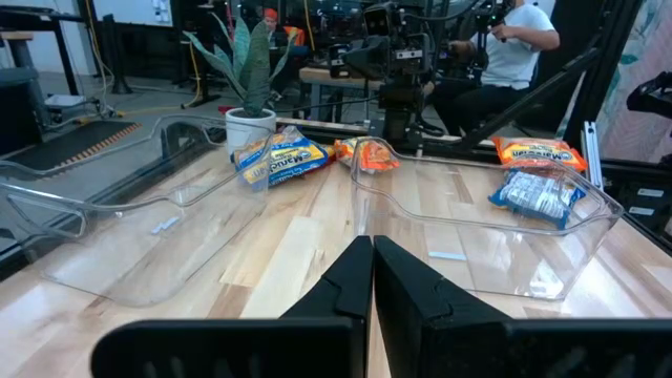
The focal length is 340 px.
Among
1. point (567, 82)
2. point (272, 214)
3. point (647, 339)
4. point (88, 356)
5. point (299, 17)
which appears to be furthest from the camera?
point (299, 17)

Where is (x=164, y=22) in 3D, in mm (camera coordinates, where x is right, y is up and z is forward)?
(-1934, 1885, 3726)

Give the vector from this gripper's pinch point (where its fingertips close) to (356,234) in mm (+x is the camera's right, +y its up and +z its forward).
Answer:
(13, -36, 343)

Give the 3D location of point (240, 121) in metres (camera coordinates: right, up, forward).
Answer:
(-0.189, 0.138, 0.655)

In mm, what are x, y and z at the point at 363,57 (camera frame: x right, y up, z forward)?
(39, 216, 539)

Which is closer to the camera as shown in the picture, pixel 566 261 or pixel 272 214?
pixel 566 261

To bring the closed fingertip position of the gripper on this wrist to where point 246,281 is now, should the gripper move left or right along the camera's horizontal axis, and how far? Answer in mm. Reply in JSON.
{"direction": "left", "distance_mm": 107}

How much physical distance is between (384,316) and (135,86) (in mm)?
4958

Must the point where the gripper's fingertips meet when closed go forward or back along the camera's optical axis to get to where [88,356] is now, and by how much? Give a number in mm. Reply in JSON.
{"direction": "forward", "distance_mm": 152}

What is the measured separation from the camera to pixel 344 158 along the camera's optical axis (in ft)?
2.194

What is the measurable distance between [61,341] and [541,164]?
72.4cm

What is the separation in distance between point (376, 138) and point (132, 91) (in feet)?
14.326

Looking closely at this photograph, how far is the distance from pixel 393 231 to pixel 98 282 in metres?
0.296

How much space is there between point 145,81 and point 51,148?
1968 millimetres

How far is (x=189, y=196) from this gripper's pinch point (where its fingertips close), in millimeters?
286

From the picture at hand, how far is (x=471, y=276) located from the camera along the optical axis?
1.246ft

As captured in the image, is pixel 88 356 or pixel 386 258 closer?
pixel 386 258

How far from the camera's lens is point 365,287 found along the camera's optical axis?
71mm

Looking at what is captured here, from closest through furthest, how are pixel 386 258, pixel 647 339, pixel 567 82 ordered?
pixel 647 339 < pixel 386 258 < pixel 567 82

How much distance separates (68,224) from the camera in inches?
11.52

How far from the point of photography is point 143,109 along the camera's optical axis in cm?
354.3

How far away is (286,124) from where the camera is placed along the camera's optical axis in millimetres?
884

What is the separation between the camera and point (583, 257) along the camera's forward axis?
1.151 feet

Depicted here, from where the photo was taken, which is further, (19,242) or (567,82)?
(567,82)

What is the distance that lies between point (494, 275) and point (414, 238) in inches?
3.84

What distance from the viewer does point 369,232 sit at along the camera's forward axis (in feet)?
1.243

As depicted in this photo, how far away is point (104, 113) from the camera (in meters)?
3.438
